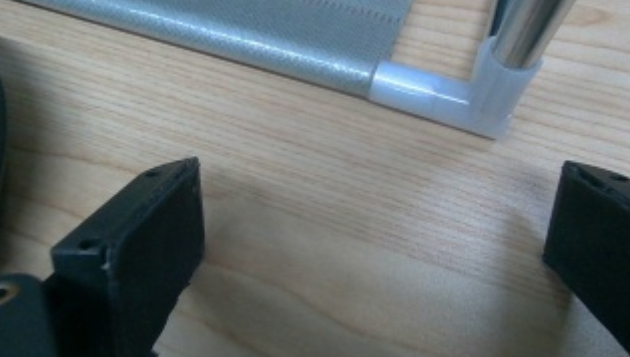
<question>I want to know how far the spot at pixel (x=193, y=147) is from the camera.</question>
<answer>12 cm</answer>
<question>I want to know how far the spot at pixel (x=624, y=169) is from the camera.</question>
<answer>11 cm</answer>
<question>I want to know how far the spot at pixel (x=504, y=75) is from the camera.</question>
<answer>9 cm</answer>
<question>I want to know how far the spot at pixel (x=259, y=135) is from the camera.</question>
<answer>12 cm</answer>
<question>I want to know how far the spot at pixel (x=191, y=59) is from the camera.</question>
<answer>13 cm</answer>
<question>I want to know how far the spot at pixel (x=408, y=59) is from the camera.</question>
<answer>13 cm</answer>
